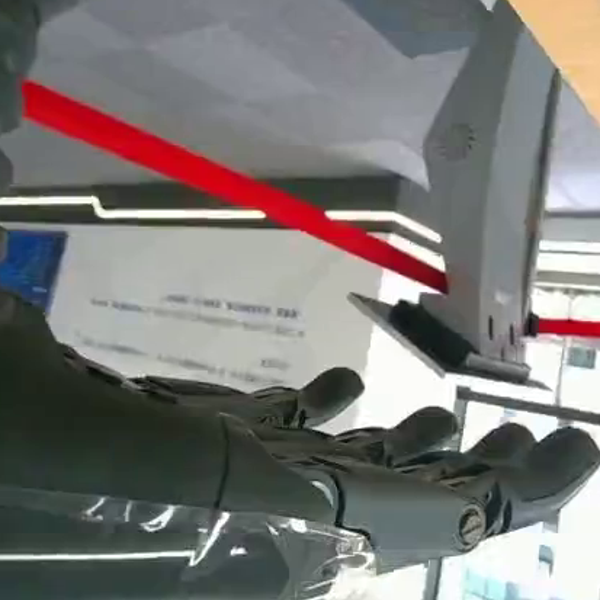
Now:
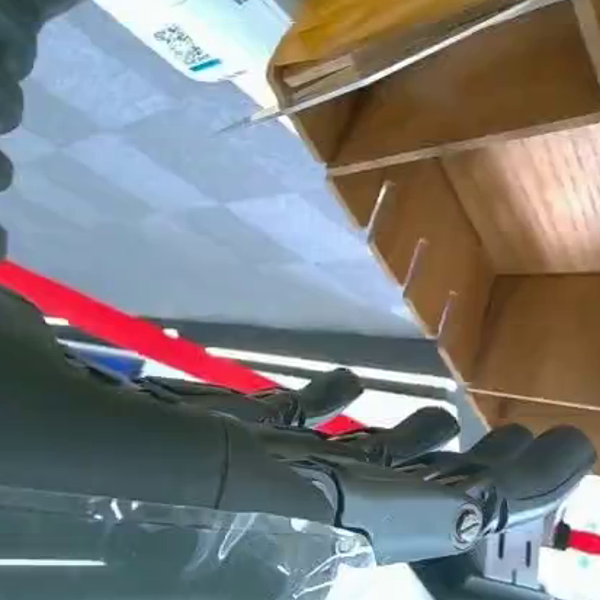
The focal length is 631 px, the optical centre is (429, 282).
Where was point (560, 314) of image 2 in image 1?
out of view
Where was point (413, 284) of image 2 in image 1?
out of view
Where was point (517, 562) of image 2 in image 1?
[506, 342]
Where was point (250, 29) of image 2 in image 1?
out of view
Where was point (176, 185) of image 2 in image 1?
[88, 26]
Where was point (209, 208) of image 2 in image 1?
[129, 51]
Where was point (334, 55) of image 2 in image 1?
out of view
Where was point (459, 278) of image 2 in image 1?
out of view
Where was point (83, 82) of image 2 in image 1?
out of view
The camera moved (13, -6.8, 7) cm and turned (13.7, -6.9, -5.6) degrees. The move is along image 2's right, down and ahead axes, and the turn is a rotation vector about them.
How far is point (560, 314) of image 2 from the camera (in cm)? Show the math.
In image 1: out of view, so can't triangulate
Estimated depth ≈ 23.7 cm
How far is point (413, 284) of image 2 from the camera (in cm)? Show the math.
In image 1: out of view, so can't triangulate
Estimated depth ≈ 23.1 cm
